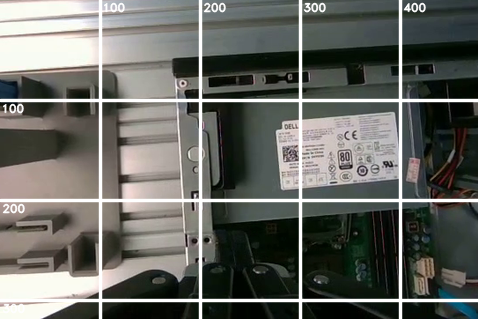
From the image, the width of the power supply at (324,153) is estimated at 7.9 centimeters.
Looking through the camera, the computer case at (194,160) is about 20.2 centimeters away.
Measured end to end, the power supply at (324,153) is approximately 12.1 centimeters.
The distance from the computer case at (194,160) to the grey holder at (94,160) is 19.9 centimeters.
